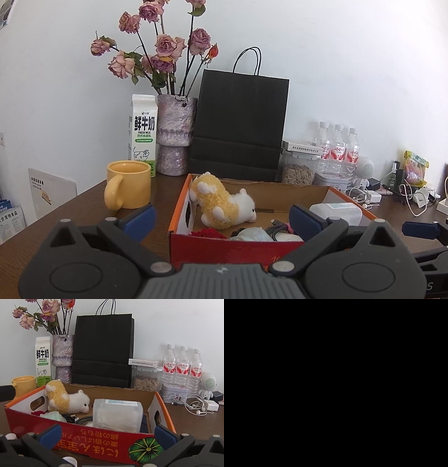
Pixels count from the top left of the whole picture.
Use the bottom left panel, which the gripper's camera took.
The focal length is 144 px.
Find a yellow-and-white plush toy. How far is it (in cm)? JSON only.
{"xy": [66, 400], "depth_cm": 36.1}
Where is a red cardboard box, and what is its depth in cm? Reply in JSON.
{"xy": [89, 443], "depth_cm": 22.2}
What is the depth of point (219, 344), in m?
0.50
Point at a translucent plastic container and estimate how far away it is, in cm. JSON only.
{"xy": [118, 415], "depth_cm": 23.2}
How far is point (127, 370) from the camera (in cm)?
55.3
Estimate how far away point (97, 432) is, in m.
0.21
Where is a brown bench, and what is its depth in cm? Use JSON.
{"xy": [204, 432], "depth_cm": 31.8}
